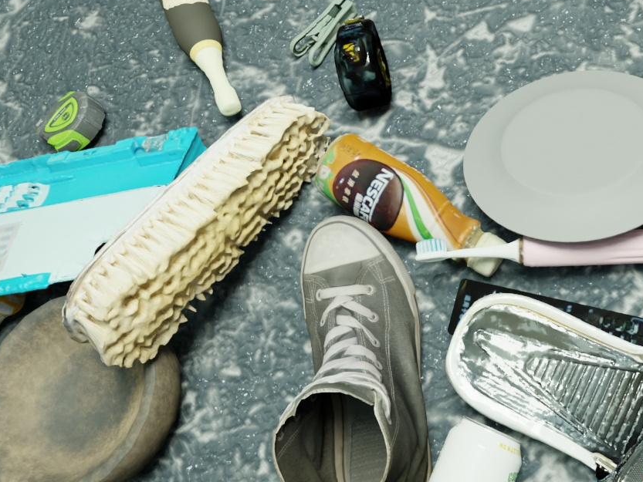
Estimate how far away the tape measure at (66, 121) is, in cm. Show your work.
Edge pixels: (93, 98), (50, 146)
True size across the view ~ 6.5 cm
Size in pixels = sqrt((93 - 50)**2 + (146 - 98)**2) = 64 px
Focal length ~ 710 px
Distance = focal length * true size / size in pixels = 710 * 6.5 / 64 = 72.1 cm
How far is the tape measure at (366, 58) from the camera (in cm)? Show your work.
Edge pixels: (353, 18), (373, 109)
True size across the view ~ 8.3 cm
Size in pixels = sqrt((373 - 353)**2 + (109 - 18)**2) = 93 px
Distance = focal length * true size / size in pixels = 710 * 8.3 / 93 = 63.4 cm
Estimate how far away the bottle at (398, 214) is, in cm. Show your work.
Edge pixels: (322, 156), (500, 261)
True size across the view ~ 16.9 cm
Size in pixels = sqrt((500 - 322)**2 + (261 - 156)**2) = 207 px
Distance = focal length * true size / size in pixels = 710 * 16.9 / 207 = 58.0 cm
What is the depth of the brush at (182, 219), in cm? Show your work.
Edge pixels: (304, 105), (90, 343)
True size across the view ~ 25.7 cm
Size in pixels = sqrt((304 - 90)**2 + (343 - 105)**2) = 320 px
Distance = focal length * true size / size in pixels = 710 * 25.7 / 320 = 57.0 cm
